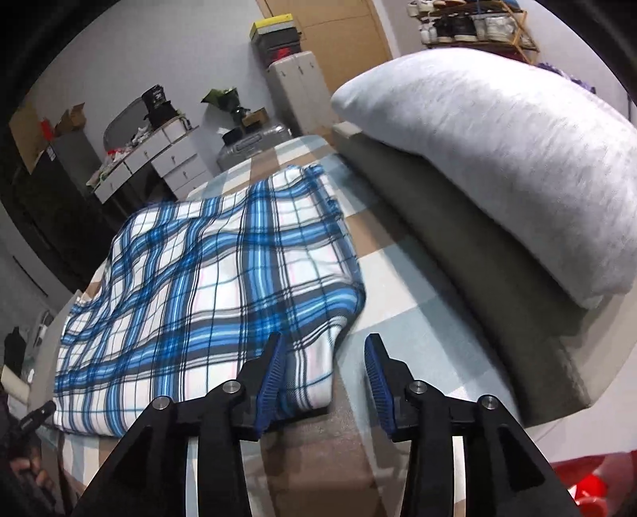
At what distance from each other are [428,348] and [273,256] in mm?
136

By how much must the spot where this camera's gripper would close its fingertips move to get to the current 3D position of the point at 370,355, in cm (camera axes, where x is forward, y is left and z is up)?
(-2.3, -1.9, 0.1)

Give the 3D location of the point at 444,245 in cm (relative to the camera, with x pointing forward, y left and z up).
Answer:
(14.7, -7.7, 2.1)

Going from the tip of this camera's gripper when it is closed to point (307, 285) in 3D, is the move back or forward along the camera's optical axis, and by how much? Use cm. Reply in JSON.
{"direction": "forward", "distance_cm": 4.1}

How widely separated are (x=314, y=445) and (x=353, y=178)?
0.279 m

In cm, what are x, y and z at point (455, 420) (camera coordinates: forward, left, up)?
(6.3, -4.3, -4.7)

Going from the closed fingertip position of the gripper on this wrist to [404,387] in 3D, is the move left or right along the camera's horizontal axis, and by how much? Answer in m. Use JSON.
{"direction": "right", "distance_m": 0.027}

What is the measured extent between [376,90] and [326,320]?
0.190m

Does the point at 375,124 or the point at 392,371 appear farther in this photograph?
the point at 375,124

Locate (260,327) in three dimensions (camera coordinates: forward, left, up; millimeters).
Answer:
(157, 43, -32)

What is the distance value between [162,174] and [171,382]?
167.4cm

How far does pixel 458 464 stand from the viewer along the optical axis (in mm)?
87

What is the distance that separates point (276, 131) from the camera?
1.153m

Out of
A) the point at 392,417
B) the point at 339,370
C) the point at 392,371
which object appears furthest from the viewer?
the point at 339,370

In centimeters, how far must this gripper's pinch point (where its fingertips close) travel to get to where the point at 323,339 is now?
0.8

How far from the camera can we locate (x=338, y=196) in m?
0.270

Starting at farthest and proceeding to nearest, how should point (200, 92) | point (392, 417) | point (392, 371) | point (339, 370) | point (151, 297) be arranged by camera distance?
1. point (200, 92)
2. point (151, 297)
3. point (339, 370)
4. point (392, 371)
5. point (392, 417)

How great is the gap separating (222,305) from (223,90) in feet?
5.767

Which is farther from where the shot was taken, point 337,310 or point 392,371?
point 337,310

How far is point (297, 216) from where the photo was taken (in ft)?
0.768

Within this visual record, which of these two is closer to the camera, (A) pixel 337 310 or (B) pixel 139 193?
(A) pixel 337 310

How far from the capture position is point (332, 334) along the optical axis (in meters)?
0.138

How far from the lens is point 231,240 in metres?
0.216

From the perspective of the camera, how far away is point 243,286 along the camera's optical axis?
18.1cm

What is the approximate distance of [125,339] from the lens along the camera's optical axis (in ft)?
0.617

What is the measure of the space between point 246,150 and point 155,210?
3.491 feet

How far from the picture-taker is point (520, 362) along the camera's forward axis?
9.1 cm
